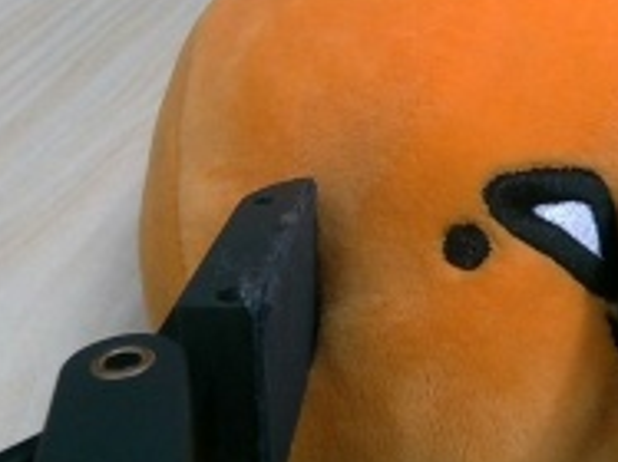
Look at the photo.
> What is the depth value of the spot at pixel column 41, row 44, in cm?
In camera coordinates, the spot at pixel column 41, row 44 has a depth of 23.9 cm.
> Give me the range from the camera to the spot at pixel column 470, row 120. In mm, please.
The spot at pixel column 470, row 120 is at a depth of 91 mm.
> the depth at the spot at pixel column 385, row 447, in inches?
The spot at pixel column 385, row 447 lies at roughly 3.7 in from the camera.
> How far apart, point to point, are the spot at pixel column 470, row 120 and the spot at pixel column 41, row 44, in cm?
The spot at pixel column 470, row 120 and the spot at pixel column 41, row 44 are 18.7 cm apart.
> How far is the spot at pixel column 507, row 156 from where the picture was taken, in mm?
In camera coordinates, the spot at pixel column 507, row 156 has a depth of 91 mm.
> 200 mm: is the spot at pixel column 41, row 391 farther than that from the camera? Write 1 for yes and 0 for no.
0
